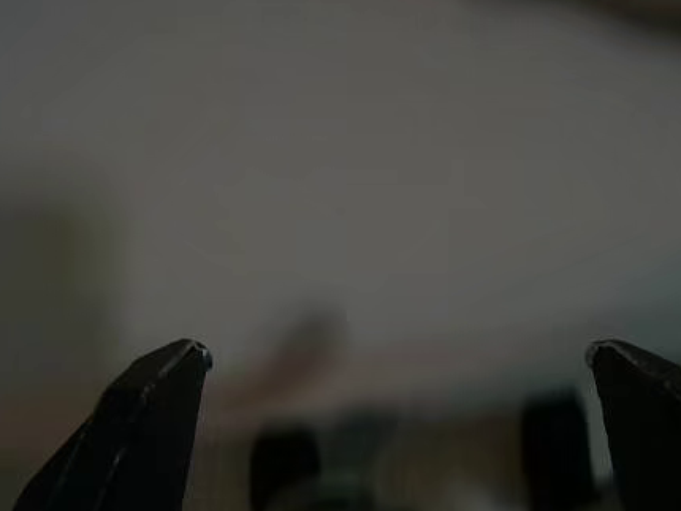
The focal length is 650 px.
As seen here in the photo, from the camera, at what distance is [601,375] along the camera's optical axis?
4.25 inches

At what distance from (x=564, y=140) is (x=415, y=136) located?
0.04m

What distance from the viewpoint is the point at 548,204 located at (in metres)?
0.20

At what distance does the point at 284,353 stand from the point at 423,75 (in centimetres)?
9.6

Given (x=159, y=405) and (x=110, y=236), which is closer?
(x=159, y=405)

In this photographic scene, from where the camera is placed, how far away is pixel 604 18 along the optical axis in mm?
199

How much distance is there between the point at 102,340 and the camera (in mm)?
200

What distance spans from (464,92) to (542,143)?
2.8 centimetres

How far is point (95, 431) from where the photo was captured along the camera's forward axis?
77mm

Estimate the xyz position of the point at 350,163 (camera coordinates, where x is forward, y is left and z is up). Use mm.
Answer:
(200, -3, 27)

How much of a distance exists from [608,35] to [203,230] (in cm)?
13.5

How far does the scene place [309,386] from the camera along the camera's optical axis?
213 millimetres

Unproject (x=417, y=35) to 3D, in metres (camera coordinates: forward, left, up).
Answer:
(0.199, -0.023, 0.065)

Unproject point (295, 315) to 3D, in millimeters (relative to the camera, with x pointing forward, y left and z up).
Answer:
(206, 14, -19)

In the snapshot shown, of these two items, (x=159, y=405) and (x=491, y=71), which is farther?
(x=491, y=71)

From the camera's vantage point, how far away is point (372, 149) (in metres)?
0.20

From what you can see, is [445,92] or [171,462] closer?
[171,462]

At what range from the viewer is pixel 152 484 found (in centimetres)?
8.4

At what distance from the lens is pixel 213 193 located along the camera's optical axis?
20.0 cm

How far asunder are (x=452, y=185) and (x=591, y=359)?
9.6cm
